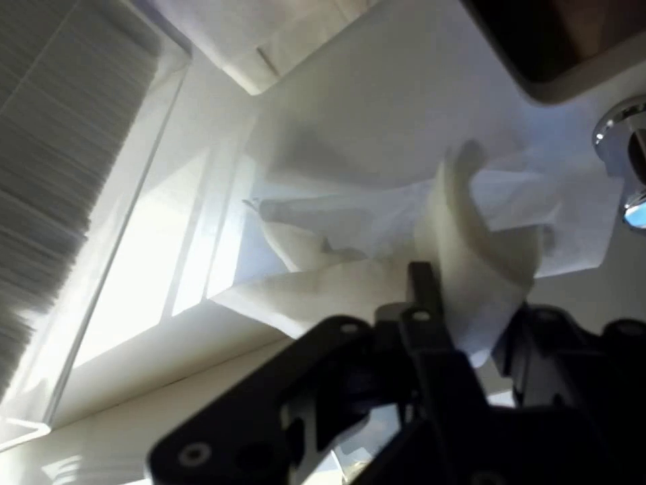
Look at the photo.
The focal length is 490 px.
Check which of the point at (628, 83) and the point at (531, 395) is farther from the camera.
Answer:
point at (628, 83)
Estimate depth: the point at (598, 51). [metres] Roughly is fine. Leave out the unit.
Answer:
0.25
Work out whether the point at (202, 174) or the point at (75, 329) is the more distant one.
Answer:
point at (202, 174)
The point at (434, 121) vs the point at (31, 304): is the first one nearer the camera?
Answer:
No.
